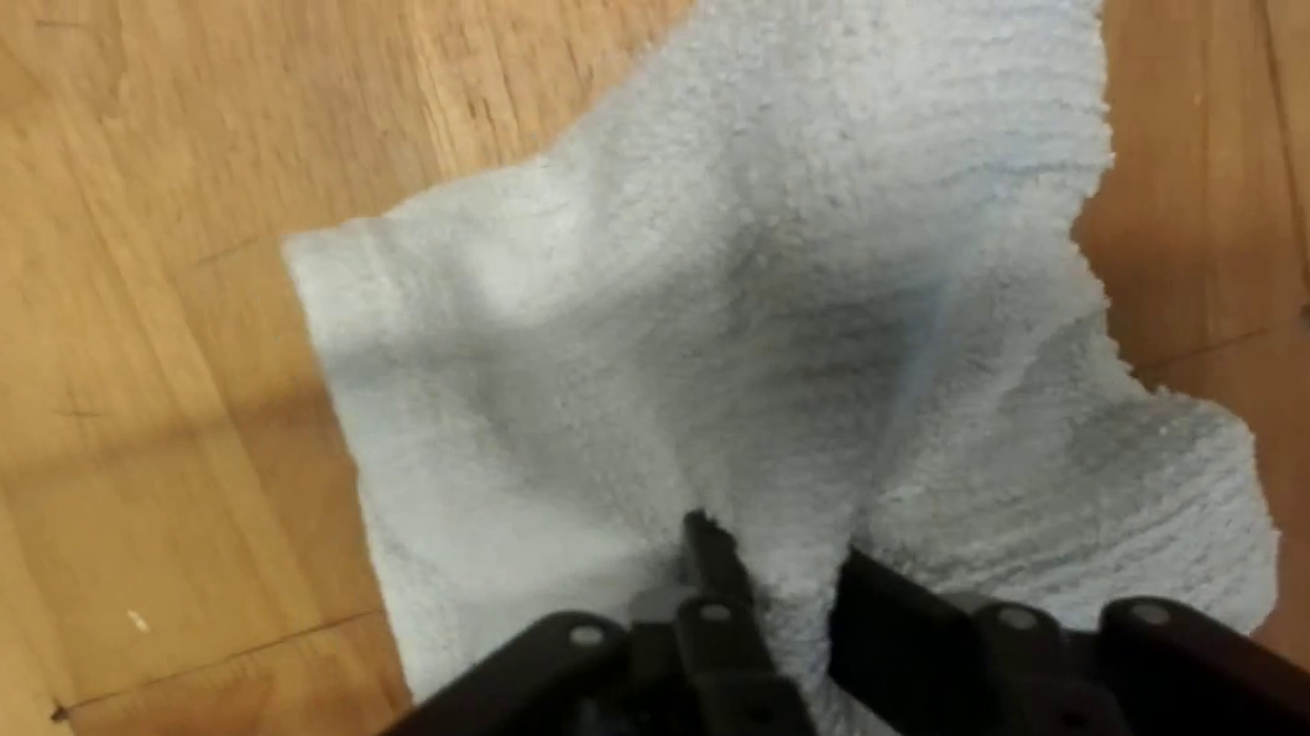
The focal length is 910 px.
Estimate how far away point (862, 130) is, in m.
0.156
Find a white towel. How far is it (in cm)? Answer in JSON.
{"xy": [546, 358], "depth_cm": 17.8}
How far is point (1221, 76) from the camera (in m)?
0.178
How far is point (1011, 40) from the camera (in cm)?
15.5
